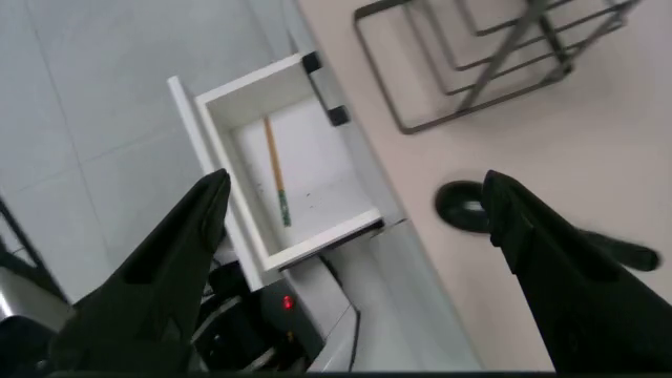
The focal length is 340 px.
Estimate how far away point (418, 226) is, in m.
0.269
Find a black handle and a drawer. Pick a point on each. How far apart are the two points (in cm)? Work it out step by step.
Black handle: pixel (332, 111), depth ≈ 42.4 cm
Drawer: pixel (334, 213), depth ≈ 68.1 cm
Difference across the image ≈ 14.4 cm
Depth difference = 68.1 − 42.4 = 25.7 cm
Straight-line distance = √(difference across the image² + depth difference²) = √(14.4² + 25.7²) = 29.5 cm
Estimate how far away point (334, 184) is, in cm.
69.1
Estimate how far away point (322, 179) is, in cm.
69.4
